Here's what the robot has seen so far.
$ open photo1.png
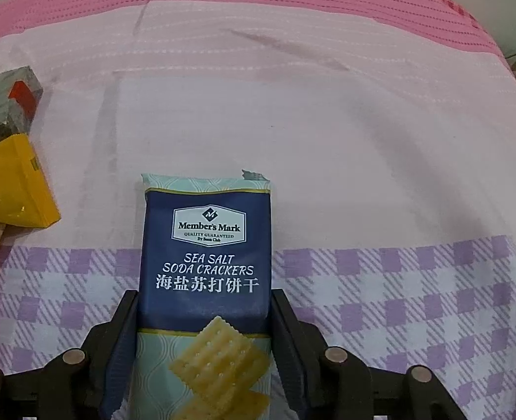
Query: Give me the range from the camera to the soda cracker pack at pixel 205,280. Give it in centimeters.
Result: Roughly 10.7 cm.
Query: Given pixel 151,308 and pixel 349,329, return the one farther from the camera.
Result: Pixel 349,329.
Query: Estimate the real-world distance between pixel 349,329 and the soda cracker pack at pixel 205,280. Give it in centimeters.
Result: Roughly 6.9 cm.
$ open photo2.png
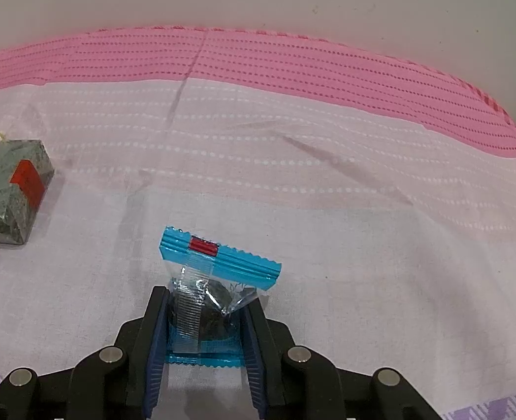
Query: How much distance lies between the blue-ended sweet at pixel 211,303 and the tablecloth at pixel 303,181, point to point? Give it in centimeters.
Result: Roughly 10.4 cm.
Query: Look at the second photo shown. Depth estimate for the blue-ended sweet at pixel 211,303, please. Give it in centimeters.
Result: Roughly 10.0 cm.
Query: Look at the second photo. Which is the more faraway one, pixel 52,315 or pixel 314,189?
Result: Pixel 314,189.
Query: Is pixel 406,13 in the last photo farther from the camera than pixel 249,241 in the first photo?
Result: Yes.
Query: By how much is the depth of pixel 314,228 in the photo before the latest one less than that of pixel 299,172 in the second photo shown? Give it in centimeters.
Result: 4.1 cm.
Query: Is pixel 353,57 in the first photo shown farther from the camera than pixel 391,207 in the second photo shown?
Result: Yes.
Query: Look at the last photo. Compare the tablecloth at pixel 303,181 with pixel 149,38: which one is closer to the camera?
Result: The tablecloth at pixel 303,181.
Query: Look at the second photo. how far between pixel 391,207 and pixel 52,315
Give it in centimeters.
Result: Roughly 19.4 cm.
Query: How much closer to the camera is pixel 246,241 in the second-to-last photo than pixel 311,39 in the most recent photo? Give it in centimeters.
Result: 21.8 cm.
